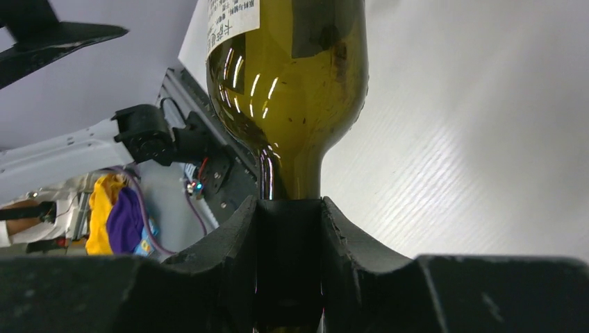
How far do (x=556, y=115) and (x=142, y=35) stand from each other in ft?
2.487

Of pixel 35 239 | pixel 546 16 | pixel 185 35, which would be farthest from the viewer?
pixel 35 239

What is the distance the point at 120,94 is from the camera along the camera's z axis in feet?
2.385

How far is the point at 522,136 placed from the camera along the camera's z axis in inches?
8.99

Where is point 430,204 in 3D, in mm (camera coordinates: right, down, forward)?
(125, 33, 271)

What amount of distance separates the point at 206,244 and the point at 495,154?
24.4 centimetres

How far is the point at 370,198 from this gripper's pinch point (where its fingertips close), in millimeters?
187

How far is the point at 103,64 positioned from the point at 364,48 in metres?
0.736

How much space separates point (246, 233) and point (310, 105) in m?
0.053

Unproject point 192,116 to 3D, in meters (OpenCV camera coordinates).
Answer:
(-0.205, -0.106, 0.614)

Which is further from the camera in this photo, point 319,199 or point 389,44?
point 389,44

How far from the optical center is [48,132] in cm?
68.9

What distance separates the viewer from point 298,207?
119 millimetres

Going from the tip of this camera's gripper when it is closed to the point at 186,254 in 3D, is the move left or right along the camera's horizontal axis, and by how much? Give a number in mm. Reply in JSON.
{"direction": "left", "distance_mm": 26}

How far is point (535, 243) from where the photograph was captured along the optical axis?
0.710 ft

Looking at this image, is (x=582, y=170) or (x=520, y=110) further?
(x=520, y=110)

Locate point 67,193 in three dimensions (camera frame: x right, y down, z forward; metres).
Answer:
(-0.902, 0.103, 1.191)

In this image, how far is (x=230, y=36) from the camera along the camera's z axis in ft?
0.384

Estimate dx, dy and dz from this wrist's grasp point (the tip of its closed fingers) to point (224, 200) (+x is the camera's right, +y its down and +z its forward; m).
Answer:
(-0.112, 0.038, 0.349)

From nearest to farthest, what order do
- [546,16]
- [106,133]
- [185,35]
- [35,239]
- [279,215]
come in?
[279,215], [546,16], [106,133], [185,35], [35,239]

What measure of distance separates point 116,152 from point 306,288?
0.436m

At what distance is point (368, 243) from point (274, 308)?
0.167 ft

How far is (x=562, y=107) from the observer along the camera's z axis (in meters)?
0.213

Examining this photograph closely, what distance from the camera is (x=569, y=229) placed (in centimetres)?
20.5

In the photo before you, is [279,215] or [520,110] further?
[520,110]

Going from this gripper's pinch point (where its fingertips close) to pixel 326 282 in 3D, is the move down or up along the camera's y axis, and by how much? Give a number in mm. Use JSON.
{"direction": "down", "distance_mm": 20}

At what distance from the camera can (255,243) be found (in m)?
0.096
